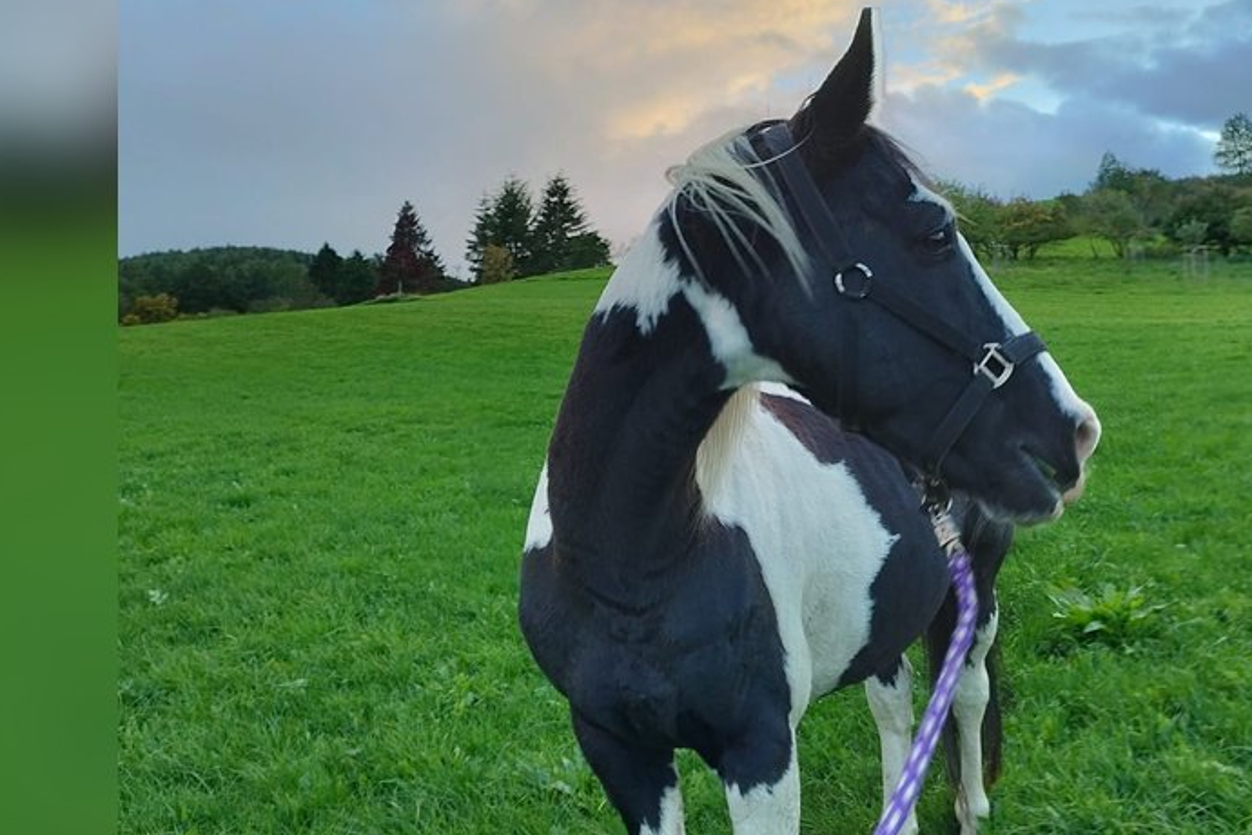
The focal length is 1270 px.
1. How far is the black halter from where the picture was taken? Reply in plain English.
I'd say 1.70 m.
